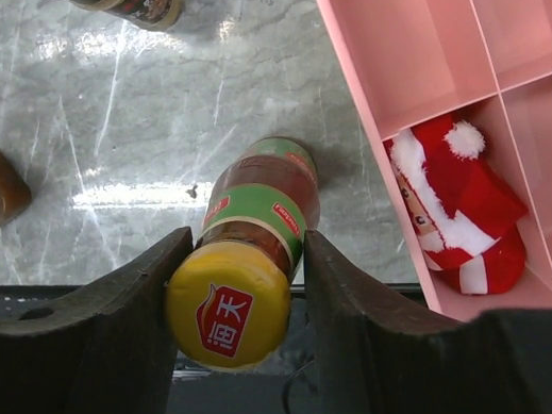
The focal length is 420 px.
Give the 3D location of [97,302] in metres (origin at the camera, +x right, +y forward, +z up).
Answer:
(-0.035, 0.082, -0.019)

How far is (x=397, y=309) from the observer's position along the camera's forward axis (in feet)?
0.263

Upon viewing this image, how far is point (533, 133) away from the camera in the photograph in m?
0.259

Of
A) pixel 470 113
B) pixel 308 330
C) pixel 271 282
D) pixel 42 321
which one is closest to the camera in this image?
pixel 42 321

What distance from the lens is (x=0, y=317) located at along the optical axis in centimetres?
35.1

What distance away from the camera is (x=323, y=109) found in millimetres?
274

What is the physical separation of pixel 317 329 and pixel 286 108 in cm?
18.7

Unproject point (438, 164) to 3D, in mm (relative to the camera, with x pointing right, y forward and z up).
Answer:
(84, 218, 22)

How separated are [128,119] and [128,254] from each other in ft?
0.340

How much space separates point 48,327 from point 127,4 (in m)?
0.198

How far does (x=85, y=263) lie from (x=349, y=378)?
0.301 metres

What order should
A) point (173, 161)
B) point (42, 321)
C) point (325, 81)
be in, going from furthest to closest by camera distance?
point (173, 161) → point (325, 81) → point (42, 321)

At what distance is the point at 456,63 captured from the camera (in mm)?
236

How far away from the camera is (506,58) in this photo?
0.249 m

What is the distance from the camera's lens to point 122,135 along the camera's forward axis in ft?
0.968

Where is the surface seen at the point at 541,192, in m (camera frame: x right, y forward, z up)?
(0.168, 0.268, 0.010)

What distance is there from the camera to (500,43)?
0.247 m

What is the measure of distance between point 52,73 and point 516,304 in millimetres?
330

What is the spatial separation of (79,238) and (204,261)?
0.252 meters

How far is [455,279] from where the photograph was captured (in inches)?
9.58

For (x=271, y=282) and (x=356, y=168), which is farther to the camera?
(x=356, y=168)

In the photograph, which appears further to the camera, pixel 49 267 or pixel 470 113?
pixel 49 267

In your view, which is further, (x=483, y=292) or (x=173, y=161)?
(x=173, y=161)
